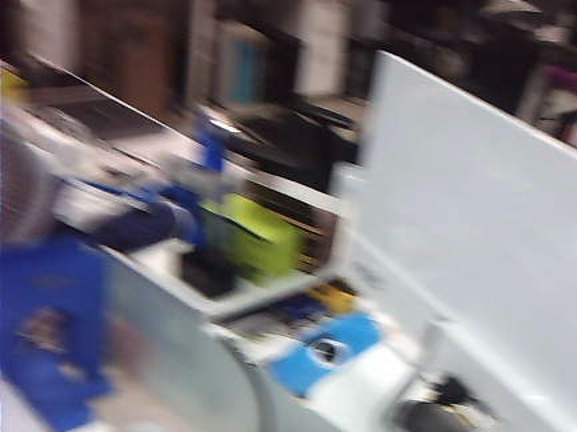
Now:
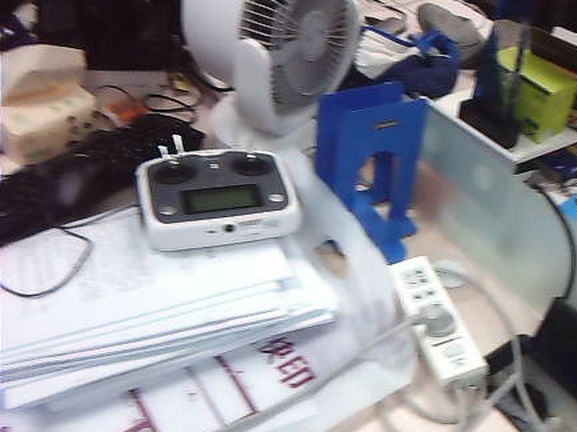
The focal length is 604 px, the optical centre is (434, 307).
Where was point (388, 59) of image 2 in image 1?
[101, 211]
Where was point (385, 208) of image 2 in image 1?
[73, 367]
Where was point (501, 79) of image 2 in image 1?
[214, 228]
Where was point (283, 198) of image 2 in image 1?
out of view
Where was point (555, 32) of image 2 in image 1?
[271, 183]
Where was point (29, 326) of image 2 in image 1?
out of view
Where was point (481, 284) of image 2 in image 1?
out of view
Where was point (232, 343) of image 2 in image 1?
out of view
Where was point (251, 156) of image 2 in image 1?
out of view
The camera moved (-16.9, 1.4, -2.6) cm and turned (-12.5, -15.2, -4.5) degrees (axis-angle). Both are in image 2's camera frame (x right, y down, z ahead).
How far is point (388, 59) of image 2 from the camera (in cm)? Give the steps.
Same point in image 1: (101, 211)
Lens distortion: small
Corrected for the turn = (101, 211) rotated by (12.5, 15.2, 4.5) degrees = (287, 66)
Parallax in x = 287 - 388 = -101 px
Pixels from centre = 287 - 434 = -147 px
Depth = (focal length * move right - pixels from centre * move ahead) / parallax = (604 * (-16.9) - (-147) * (-2.6)) / (-101) = (-10207.6 - 382.2) / (-101) = -10589.8 / (-101) = 104.8 cm
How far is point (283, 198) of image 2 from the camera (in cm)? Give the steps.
Same point in image 1: out of view, so can't triangulate
Depth: about 72.3 cm
